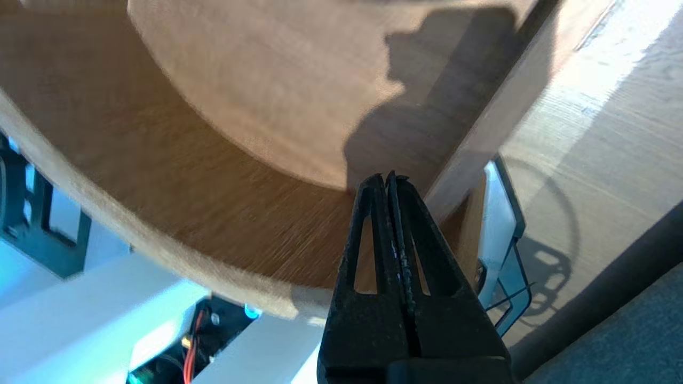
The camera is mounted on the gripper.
How far does the camera sit from the spot at pixel (128, 281), in meters?

Estimated at 0.233 m.

Taking 0.96 m as the threshold, is the spot at pixel (651, 47) beyond it from the camera? Answer yes or no.

no

please estimate depth for the spot at pixel (574, 236)
(in meters)

Roughly 0.632 m from the viewpoint.

does the spot at pixel (517, 302) sit further than 1 m away from the lens
Answer yes or no.

no

